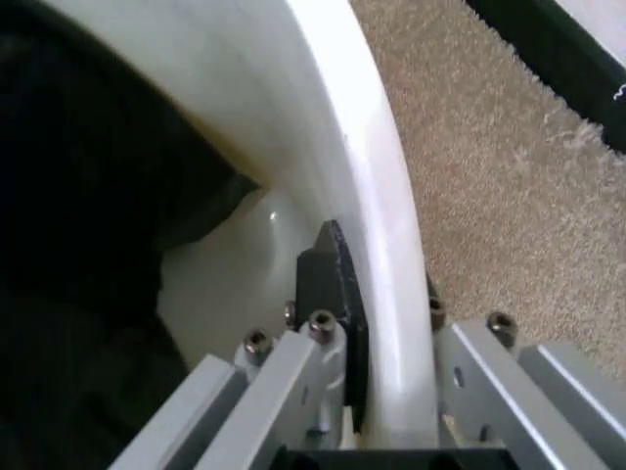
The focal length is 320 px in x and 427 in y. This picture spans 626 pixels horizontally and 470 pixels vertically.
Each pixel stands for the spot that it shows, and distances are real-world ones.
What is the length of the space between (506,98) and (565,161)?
7.5cm

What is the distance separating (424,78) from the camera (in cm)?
33.5

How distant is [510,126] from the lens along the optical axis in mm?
325

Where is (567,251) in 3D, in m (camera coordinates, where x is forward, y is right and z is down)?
(0.314, 0.256, 0.011)

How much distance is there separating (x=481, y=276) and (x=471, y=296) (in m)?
0.018

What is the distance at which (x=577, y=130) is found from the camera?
12.53 inches

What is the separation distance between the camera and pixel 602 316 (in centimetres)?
30.9

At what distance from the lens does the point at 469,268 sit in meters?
0.320

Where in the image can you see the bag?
[78, 196]

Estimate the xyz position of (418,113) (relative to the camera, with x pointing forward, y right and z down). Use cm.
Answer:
(33.3, 11.3, -9.6)

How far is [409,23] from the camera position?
33.9 cm

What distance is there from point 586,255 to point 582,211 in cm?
3.2

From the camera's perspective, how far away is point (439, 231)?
0.324 meters

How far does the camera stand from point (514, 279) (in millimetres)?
317

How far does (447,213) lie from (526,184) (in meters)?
0.083
